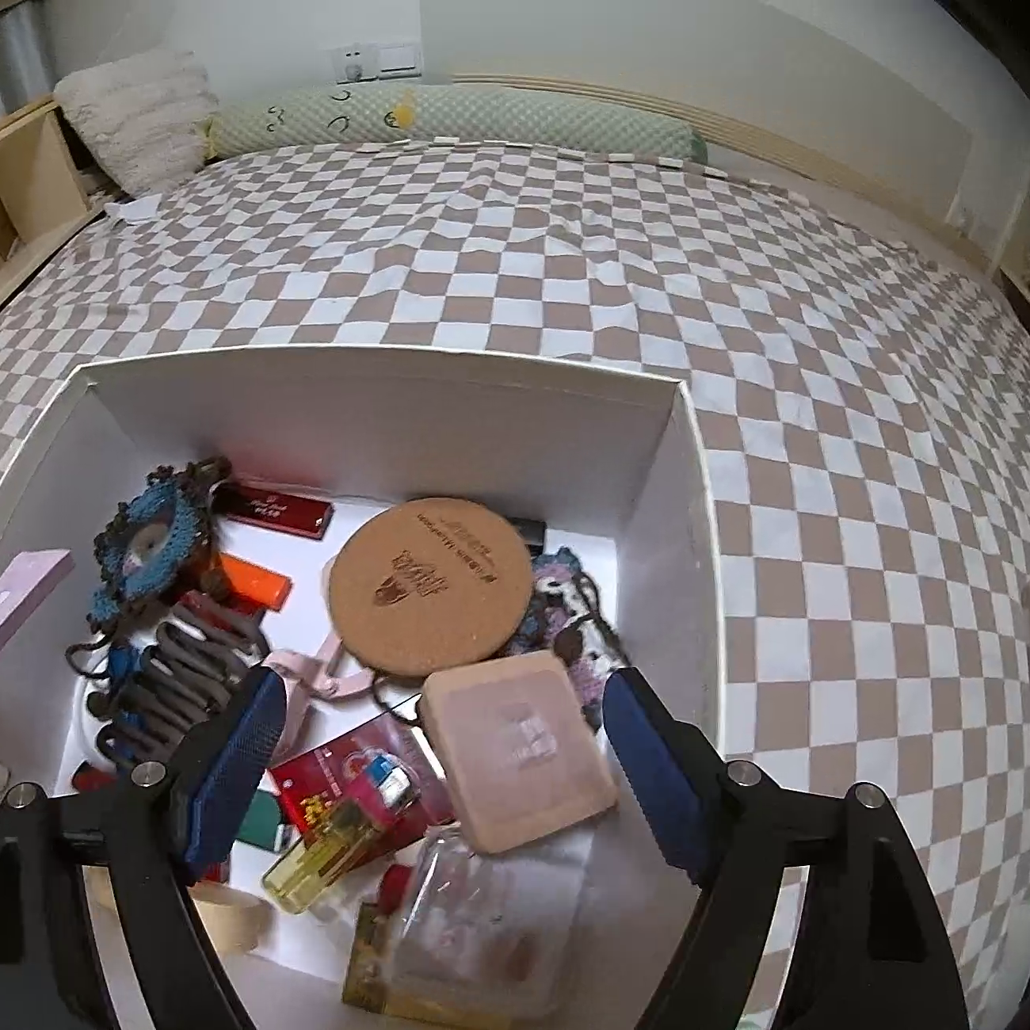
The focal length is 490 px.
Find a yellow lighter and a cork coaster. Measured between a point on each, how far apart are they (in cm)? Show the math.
Yellow lighter: at (332, 848), depth ≈ 16.5 cm
Cork coaster: at (431, 585), depth ≈ 22.3 cm
Offset across the image ≈ 11.0 cm
Depth offset = 22.3 - 16.5 = 5.8 cm
Distance = √(offset across the image² + depth offset²) = √(11.0² + 5.8²) = 12.4 cm
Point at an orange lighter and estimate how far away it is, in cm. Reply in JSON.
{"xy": [255, 582], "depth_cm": 24.9}
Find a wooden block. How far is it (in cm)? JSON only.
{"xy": [517, 749], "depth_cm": 17.3}
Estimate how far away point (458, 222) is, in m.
0.44
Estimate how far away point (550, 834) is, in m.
0.17
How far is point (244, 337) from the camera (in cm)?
37.0
